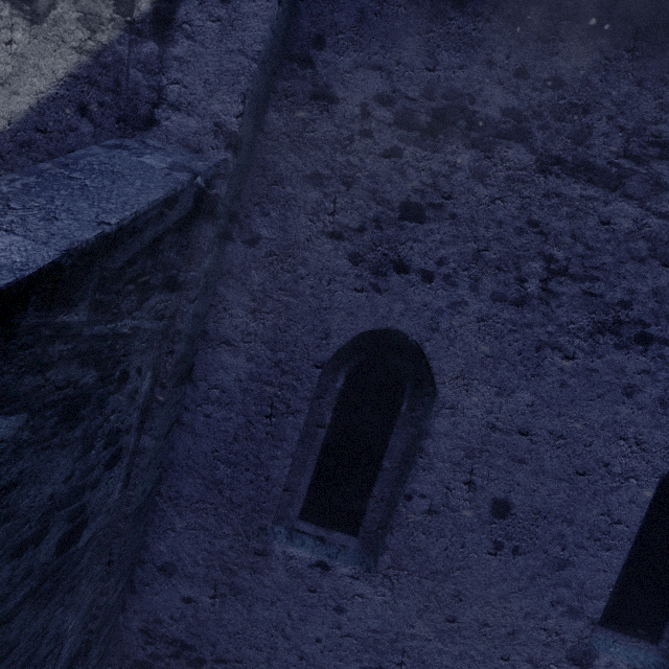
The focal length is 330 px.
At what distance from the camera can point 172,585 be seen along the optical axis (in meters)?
3.07

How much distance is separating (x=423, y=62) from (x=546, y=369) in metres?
2.62

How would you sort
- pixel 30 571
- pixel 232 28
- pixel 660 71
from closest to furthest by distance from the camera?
pixel 30 571 < pixel 232 28 < pixel 660 71

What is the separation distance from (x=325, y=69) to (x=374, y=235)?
4.44 feet

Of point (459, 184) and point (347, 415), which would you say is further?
point (347, 415)

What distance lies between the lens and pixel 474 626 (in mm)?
2932

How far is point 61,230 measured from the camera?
1518 mm

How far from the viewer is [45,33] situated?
2.40 metres

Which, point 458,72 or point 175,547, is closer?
point 458,72

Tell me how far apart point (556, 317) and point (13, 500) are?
361cm

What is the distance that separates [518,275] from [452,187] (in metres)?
0.88

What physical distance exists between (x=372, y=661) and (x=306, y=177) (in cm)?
427

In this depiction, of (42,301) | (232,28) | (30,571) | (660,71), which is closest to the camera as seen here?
(42,301)

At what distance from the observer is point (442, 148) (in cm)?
264

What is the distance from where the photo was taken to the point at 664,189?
257 cm

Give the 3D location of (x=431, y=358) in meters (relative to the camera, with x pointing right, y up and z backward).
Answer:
(0.80, -0.20, -2.77)

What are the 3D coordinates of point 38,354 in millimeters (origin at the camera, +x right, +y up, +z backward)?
(-1306, -90, -1474)

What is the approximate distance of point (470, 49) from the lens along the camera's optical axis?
2.57 m

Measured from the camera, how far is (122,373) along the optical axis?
6.91 ft

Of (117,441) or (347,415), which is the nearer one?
(117,441)

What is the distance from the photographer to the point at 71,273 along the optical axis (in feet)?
4.88

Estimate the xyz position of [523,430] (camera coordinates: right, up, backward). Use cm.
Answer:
(156, -79, -277)

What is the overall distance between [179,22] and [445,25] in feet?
6.45
